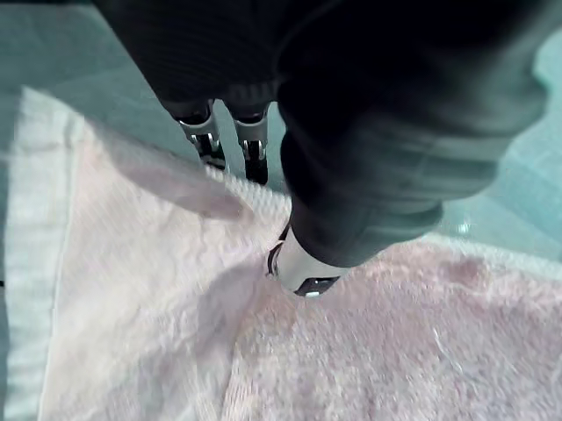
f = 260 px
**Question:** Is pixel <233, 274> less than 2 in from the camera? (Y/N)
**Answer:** N

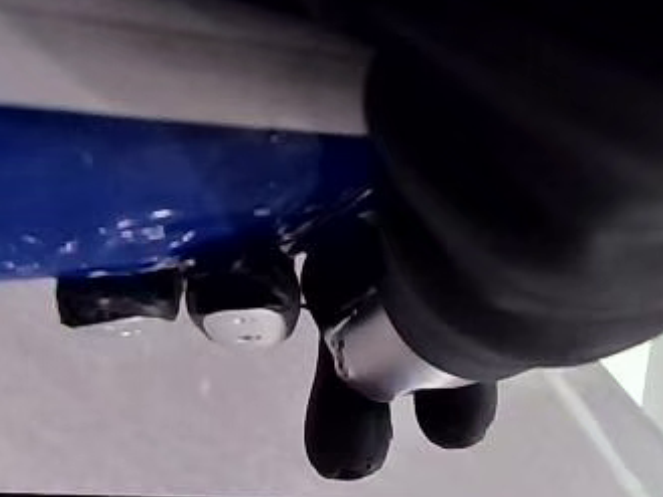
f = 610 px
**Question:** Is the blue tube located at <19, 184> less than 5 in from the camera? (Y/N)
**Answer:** Y

